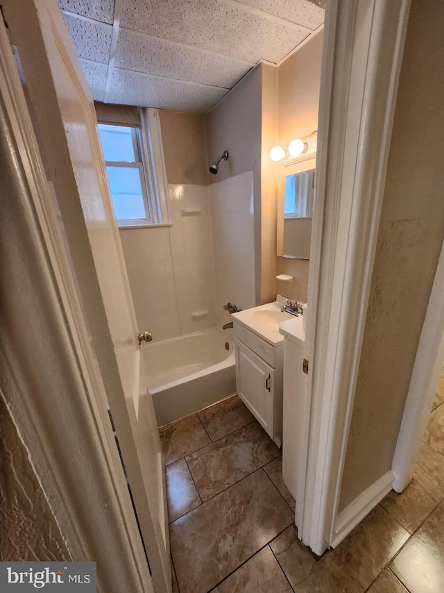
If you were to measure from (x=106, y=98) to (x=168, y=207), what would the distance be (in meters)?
0.87

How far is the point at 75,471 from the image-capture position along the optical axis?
0.33 metres

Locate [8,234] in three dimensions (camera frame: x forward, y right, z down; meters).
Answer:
(0.26, -0.24, -0.07)

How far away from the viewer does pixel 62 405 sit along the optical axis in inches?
12.1

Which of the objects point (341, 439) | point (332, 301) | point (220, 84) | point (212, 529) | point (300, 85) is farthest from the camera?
point (220, 84)

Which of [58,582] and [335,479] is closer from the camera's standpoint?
[58,582]

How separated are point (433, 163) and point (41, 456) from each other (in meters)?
1.08

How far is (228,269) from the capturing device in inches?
86.7

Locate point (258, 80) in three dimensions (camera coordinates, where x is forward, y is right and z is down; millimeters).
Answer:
(1430, 231, -1370)

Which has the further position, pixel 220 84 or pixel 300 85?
pixel 220 84

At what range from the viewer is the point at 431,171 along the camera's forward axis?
0.64 m

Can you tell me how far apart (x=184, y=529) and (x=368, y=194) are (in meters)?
1.56

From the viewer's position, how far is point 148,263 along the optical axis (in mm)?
2143

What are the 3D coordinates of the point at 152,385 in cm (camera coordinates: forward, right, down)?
(204, -63, 81)

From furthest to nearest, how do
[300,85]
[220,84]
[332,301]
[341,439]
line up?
[220,84]
[300,85]
[341,439]
[332,301]

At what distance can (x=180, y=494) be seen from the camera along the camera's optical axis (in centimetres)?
123

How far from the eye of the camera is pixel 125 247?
2012 mm

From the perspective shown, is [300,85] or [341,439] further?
[300,85]

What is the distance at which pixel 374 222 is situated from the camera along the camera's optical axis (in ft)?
1.83

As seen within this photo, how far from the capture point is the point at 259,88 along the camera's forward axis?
143 cm

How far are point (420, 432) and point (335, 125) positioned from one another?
1.37m

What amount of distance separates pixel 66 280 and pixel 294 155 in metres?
1.55

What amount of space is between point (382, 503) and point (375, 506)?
50 mm
